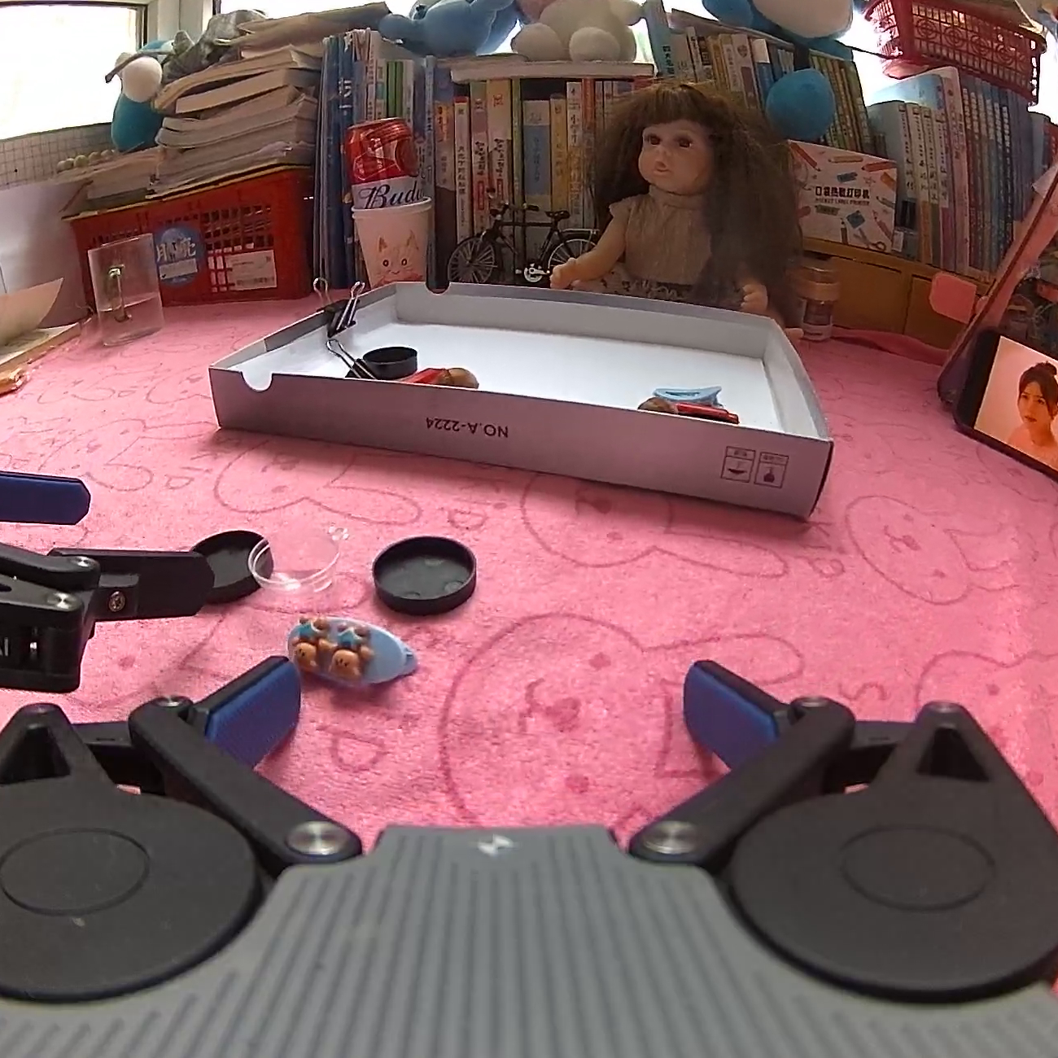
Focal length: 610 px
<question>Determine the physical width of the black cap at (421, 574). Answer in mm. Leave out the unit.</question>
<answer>34</answer>
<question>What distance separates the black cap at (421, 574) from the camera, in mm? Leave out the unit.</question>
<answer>201</answer>
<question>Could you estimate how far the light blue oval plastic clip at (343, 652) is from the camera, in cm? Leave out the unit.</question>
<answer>15.5</answer>
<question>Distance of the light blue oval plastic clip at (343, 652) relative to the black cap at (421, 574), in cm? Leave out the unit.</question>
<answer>5.1</answer>
